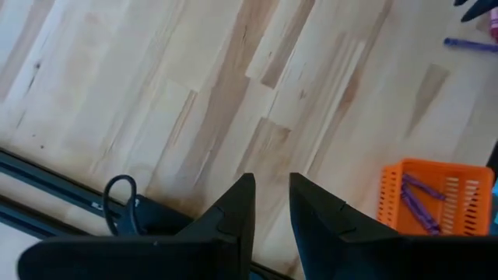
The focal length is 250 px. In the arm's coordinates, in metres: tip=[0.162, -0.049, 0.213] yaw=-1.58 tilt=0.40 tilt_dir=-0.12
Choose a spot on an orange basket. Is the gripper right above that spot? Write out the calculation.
Orange basket: at (461, 213)
Spot straight below the gripper: (251, 164)
Gap right in the image ≈ 0.268 m
Gap up in the image ≈ -0.064 m
Image right, in the arm's axes = (cos(yaw), sin(yaw)) = (cos(-1.58), sin(-1.58)) = (-0.009, -1.000)
Image up, in the arm's axes = (-sin(yaw), cos(yaw)) = (1.000, -0.009)
Move = gap right * image right + gap up * image up = 0.268 * (-0.009, -1.000) + (-0.064) * (1.000, -0.009) = (-0.066, -0.267) m
Goal = tip + move = (0.162, -0.049) + (-0.066, -0.267) = (0.096, -0.316) m
Distance to move = sqrt((-0.066)^2 + (-0.267)^2) = 0.275 m
Lined up (within 0.02 m)? 0.275 >= 0.02, so no
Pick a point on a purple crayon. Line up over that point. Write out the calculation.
Purple crayon: at (457, 43)
Spot straight below the gripper: (251, 164)
Gap right in the image ≈ 0.289 m
Gap up in the image ≈ 0.168 m
Image right, in the arm's axes = (cos(yaw), sin(yaw)) = (cos(-1.58), sin(-1.58)) = (-0.009, -1.000)
Image up, in the arm's axes = (-sin(yaw), cos(yaw)) = (1.000, -0.009)
Move = gap right * image right + gap up * image up = 0.289 * (-0.009, -1.000) + 0.168 * (1.000, -0.009) = (0.165, -0.291) m
Goal = tip + move = (0.162, -0.049) + (0.165, -0.291) = (0.327, -0.340) m
Distance to move = sqrt(0.165^2 + (-0.291)^2) = 0.335 m
Already lined up (within 0.02 m)? 0.335 >= 0.02, so no
